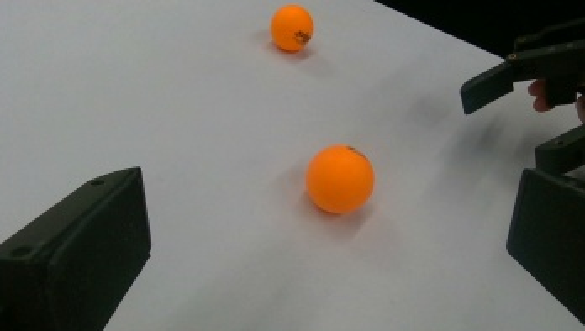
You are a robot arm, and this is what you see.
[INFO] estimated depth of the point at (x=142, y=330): 0.16 meters
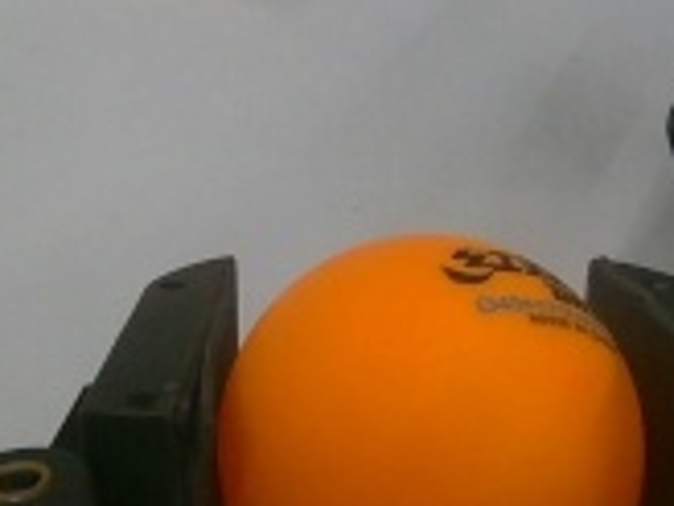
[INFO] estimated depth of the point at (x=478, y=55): 0.28 meters
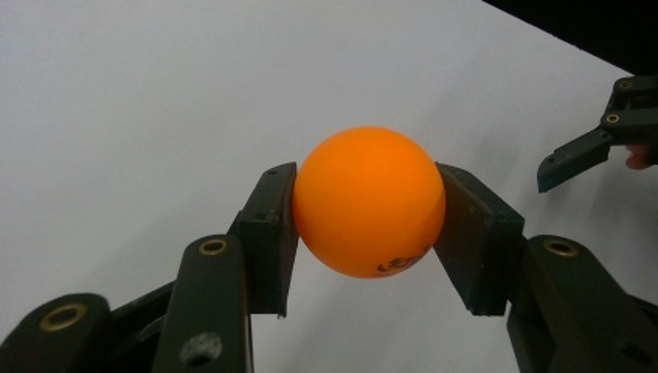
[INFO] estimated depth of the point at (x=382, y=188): 0.08 meters
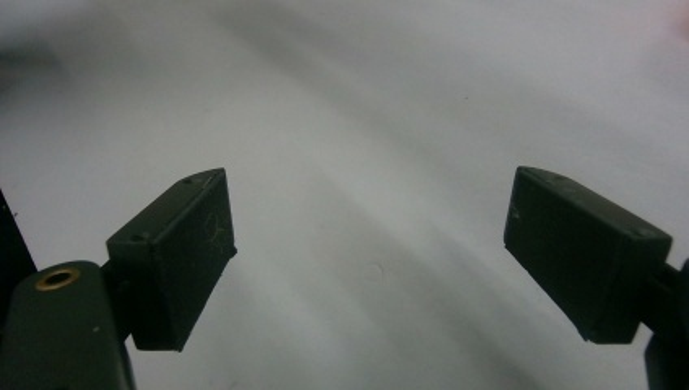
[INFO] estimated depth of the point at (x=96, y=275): 0.06 meters
